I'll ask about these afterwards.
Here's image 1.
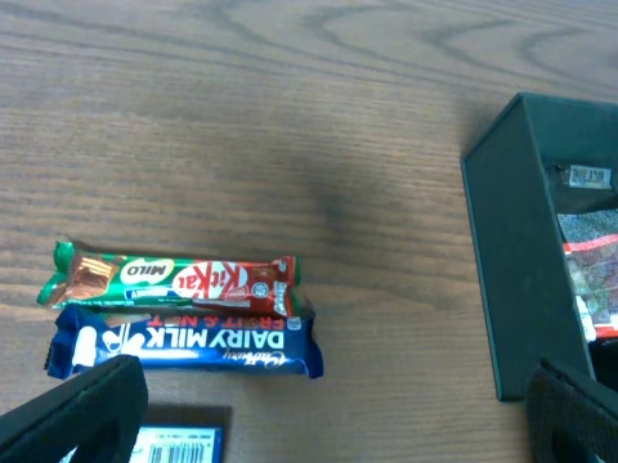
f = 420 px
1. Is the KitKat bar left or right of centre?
left
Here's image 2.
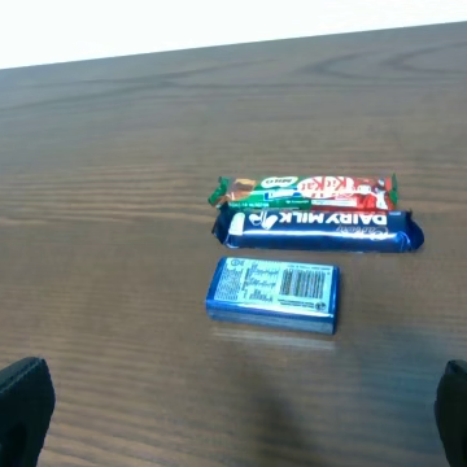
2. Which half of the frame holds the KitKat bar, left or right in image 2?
right
